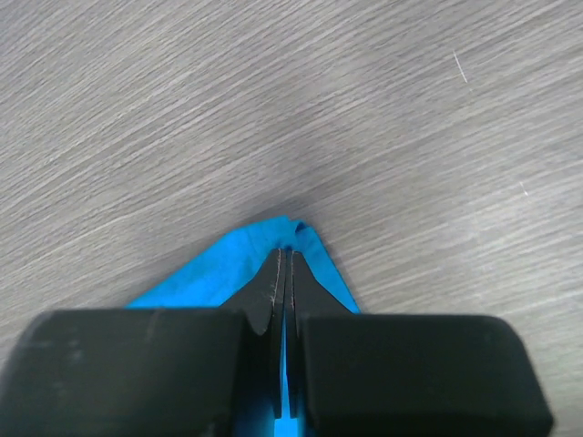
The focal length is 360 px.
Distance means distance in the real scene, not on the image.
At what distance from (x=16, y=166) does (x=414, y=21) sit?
0.26 meters

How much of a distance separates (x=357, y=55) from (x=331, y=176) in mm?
62

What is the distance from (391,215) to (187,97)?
5.20 inches

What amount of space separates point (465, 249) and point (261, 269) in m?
0.11

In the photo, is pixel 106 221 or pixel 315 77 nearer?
pixel 315 77

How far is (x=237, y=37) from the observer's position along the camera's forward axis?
7.61 inches

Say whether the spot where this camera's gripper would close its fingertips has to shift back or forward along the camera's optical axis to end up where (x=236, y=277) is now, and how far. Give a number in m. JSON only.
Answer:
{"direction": "forward", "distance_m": 0.062}

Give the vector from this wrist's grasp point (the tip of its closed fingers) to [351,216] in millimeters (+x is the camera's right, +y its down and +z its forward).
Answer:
(34, -19, 39)

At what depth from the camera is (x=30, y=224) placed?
24.4 cm

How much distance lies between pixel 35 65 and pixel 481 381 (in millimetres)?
291

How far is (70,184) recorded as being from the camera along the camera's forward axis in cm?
23.1

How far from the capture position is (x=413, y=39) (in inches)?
6.77

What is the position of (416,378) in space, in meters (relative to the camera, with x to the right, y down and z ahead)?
(0.011, 0.014, 0.031)

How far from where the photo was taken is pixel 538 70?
0.16 meters

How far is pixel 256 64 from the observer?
0.630 feet

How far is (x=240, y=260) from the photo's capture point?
209 millimetres

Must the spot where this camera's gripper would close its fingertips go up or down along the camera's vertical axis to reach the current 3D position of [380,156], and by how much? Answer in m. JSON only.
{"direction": "up", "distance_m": 0.050}

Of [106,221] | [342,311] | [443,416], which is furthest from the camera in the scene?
[106,221]

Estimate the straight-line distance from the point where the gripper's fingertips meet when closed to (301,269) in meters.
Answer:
0.03

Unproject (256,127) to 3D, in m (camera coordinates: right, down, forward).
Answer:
(-0.020, -0.050, 0.196)

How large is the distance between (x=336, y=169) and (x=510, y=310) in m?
0.11

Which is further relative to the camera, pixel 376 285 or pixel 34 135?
pixel 34 135

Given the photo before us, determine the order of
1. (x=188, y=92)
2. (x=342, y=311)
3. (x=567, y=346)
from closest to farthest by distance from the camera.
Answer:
(x=342, y=311)
(x=567, y=346)
(x=188, y=92)

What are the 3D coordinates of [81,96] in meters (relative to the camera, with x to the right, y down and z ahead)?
(-0.133, -0.076, 0.222)

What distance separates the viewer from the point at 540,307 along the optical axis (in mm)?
171

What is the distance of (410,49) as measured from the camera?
173mm

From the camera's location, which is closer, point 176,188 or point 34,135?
point 176,188
